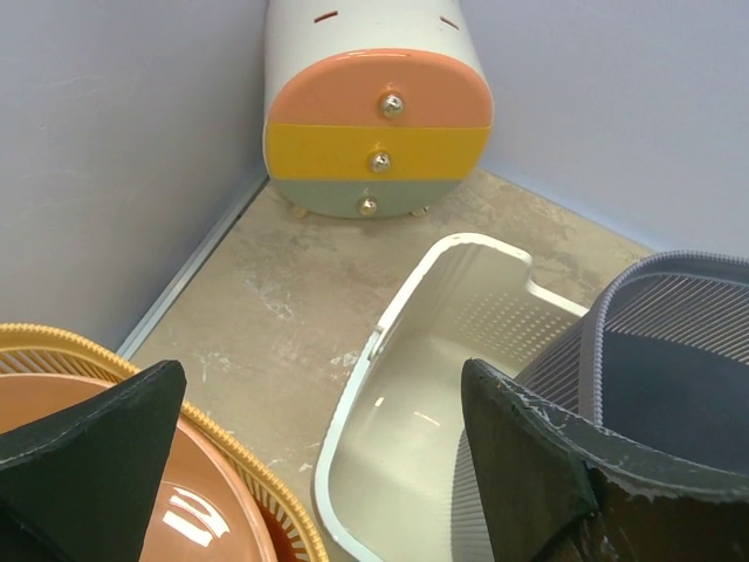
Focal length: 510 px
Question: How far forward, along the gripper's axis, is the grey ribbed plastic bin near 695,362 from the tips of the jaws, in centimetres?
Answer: approximately 13.1 cm

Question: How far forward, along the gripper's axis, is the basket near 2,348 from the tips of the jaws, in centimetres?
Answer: approximately 5.7 cm

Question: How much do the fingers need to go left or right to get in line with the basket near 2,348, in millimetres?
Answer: 160 mm left

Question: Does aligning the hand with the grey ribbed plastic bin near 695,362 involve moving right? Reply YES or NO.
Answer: YES

